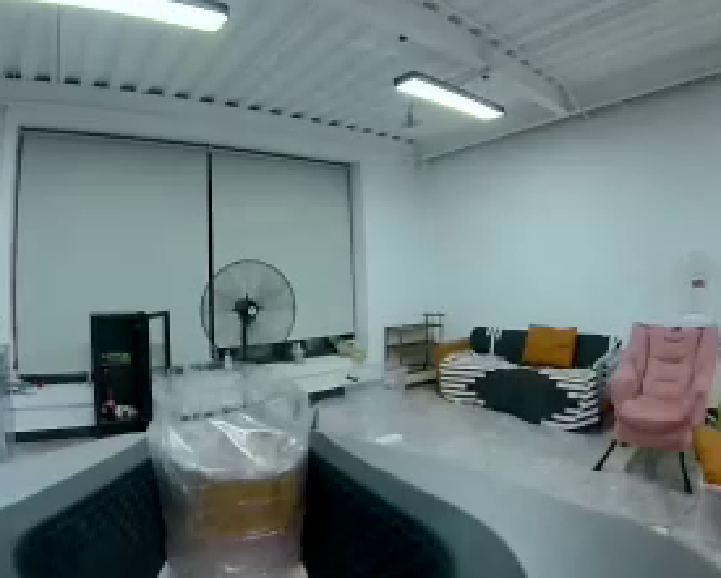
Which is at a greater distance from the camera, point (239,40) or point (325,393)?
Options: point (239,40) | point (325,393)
point (325,393)
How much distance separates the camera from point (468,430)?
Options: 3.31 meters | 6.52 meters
3.31 meters
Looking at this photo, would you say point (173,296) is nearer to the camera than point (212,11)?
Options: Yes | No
No
